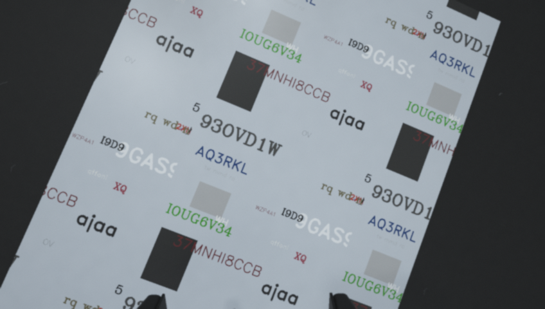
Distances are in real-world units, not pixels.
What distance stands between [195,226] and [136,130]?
0.063 m

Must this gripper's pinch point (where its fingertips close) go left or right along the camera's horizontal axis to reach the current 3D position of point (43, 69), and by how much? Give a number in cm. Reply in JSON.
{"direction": "left", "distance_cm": 11.7}

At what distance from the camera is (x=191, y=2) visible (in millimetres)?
191

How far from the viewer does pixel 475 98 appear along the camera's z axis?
0.676 feet

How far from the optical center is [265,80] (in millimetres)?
193

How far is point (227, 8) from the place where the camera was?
0.193m

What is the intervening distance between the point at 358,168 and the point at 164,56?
0.130m

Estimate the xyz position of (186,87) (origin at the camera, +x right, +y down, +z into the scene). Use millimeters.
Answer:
(-49, -38, 189)

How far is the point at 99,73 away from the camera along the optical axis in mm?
184

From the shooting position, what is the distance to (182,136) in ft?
0.615

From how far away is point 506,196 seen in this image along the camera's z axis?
0.674 feet

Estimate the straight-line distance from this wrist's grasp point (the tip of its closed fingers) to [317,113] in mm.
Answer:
116

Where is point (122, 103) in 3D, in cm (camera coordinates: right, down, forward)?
(-8.4, -2.9, 18.5)

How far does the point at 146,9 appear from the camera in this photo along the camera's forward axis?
188 mm

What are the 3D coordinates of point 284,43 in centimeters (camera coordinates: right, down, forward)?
(0.7, -6.5, 19.5)

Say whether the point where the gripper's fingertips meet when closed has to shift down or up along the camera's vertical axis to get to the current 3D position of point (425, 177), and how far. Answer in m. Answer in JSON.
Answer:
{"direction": "up", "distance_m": 0.039}

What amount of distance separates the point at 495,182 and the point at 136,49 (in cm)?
22.9

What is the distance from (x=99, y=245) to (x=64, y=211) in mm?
26

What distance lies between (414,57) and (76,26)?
0.197 meters

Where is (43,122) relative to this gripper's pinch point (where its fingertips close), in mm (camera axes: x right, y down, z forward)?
(-116, -70, 64)

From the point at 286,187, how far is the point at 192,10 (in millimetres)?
116

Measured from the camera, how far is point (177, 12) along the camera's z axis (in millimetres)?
190
